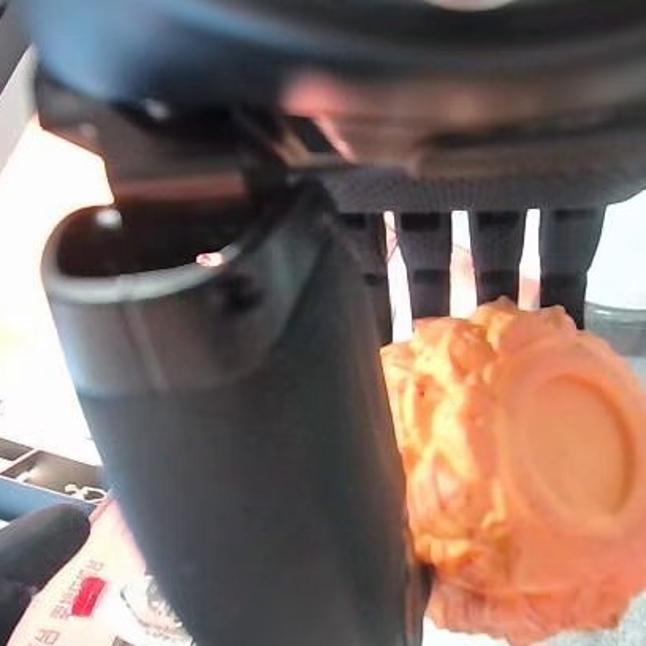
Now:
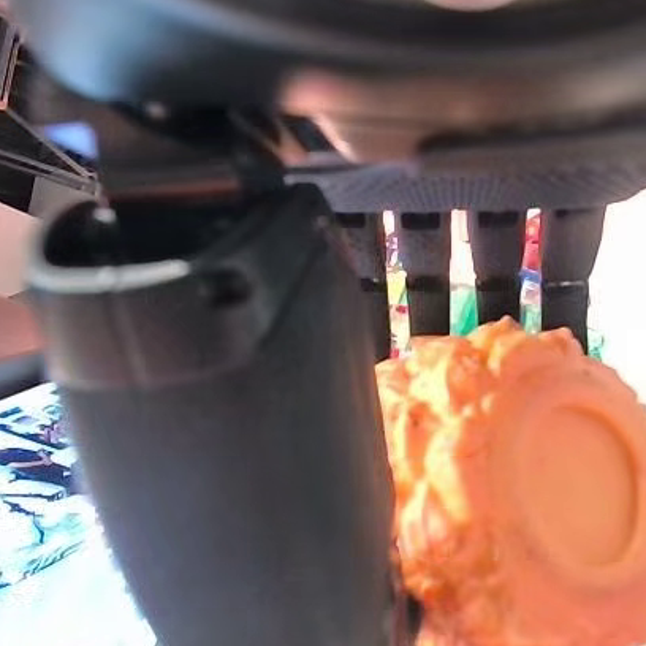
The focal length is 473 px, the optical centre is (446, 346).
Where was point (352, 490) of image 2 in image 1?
on the gripper
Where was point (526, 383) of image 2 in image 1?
moved
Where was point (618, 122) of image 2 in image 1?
on the gripper
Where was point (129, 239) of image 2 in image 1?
on the gripper
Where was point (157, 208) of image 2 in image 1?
on the gripper
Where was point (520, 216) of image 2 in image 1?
on the gripper
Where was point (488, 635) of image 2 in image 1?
moved
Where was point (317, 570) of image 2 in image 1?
on the gripper
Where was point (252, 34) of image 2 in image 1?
on the gripper
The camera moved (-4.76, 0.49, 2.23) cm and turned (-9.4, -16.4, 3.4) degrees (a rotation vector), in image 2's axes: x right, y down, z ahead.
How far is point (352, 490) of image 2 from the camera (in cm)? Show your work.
Same point in image 1: it moves with the camera, so can't triangulate
Depth ≈ 6.0 cm
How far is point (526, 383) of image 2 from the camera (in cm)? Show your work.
Same point in image 1: it moved, so can't triangulate
Depth ≈ 10.0 cm
